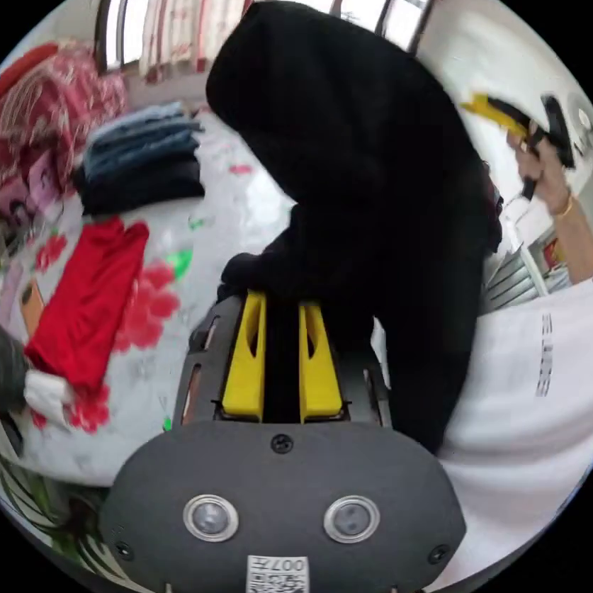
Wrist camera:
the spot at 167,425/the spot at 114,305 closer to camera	the spot at 167,425
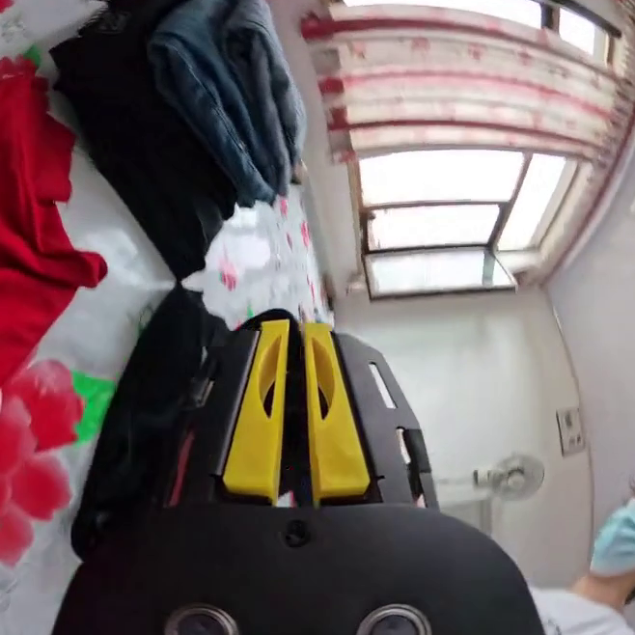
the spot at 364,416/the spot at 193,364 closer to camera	the spot at 364,416
